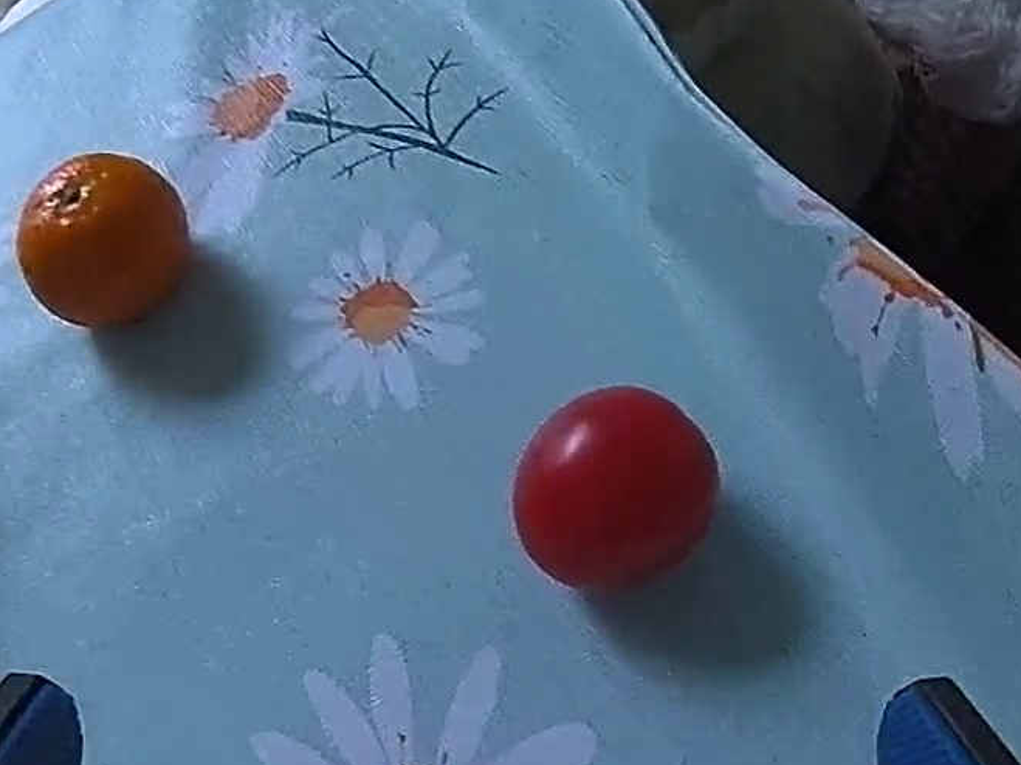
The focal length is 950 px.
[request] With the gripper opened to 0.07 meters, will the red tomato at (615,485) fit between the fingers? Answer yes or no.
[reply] Yes.
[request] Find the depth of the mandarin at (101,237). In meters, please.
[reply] Approx. 0.177 meters.
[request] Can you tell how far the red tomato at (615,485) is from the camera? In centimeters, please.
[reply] Approx. 14.1 centimeters.
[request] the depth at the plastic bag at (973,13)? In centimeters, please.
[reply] Approx. 53.5 centimeters.
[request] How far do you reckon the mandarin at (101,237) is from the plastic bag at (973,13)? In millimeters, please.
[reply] Approx. 596 millimeters.
